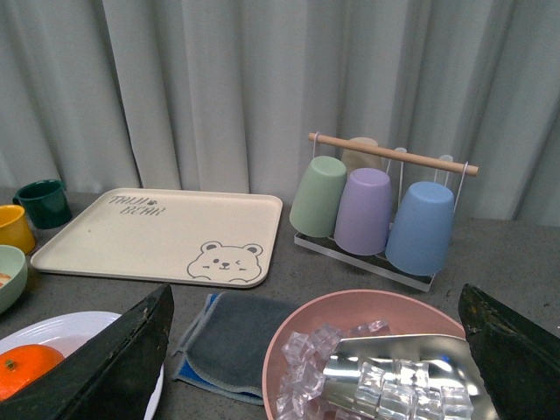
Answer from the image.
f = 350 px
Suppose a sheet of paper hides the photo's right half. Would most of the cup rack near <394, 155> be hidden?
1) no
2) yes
2
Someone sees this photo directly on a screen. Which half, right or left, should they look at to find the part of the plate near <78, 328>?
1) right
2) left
2
